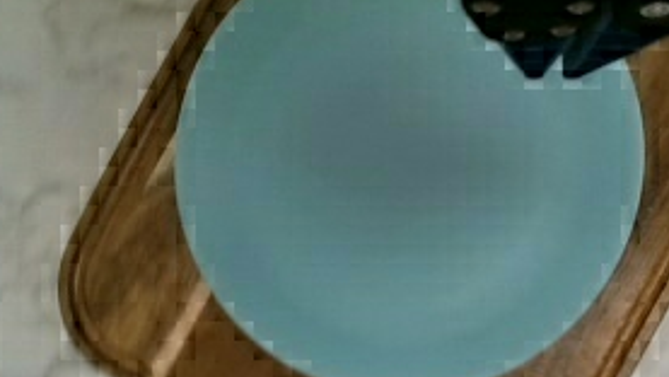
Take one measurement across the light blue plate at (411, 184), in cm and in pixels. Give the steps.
Real size ≈ 25.0 cm
Edges: (187, 95), (605, 284)
Size in pixels = sqrt((605 - 187)^2 + (284 - 95)^2) = 459 px
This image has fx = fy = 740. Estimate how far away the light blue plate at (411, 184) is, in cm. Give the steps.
Distance = focal length * real size / size in pixels = 740 * 25.0 / 459 = 40.3 cm
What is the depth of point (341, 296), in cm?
41.2
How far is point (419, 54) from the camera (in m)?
0.418
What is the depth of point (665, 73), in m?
0.411
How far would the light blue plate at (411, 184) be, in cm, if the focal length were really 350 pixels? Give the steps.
Distance = focal length * real size / size in pixels = 350 * 25.0 / 459 = 19.1 cm
